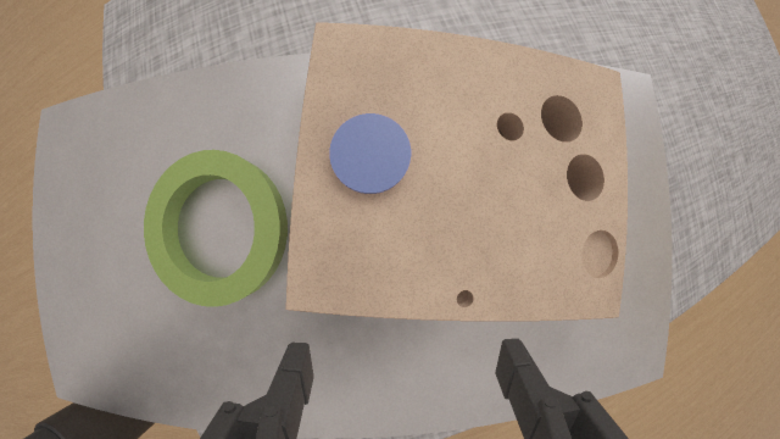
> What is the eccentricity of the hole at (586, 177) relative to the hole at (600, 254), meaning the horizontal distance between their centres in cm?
5.1 centimeters
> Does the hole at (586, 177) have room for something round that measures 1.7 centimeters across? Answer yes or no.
yes
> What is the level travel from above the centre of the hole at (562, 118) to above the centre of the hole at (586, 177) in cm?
4.1 centimeters
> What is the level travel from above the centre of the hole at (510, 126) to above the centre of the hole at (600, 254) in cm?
10.3 centimeters
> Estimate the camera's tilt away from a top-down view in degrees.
4 degrees
